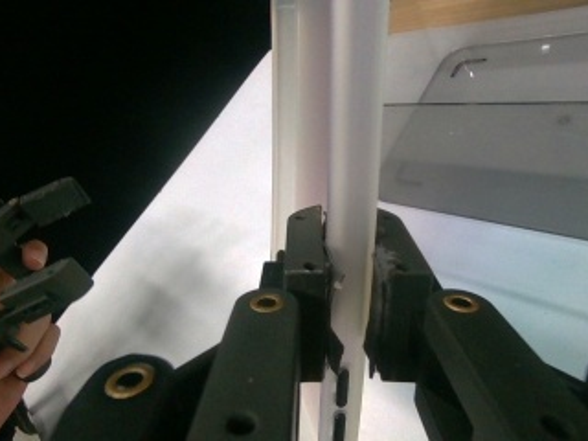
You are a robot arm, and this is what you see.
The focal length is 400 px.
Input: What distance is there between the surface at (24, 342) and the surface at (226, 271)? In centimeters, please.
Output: 14.9 centimeters.
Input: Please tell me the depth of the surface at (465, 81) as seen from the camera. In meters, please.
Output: 0.315 meters.
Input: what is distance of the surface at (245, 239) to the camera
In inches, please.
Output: 14.0 inches.
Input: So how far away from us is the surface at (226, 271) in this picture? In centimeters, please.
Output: 34.5 centimeters.
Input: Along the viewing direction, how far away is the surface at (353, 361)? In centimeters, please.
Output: 8.5 centimeters.
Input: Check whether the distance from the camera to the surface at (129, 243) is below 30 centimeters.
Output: No.
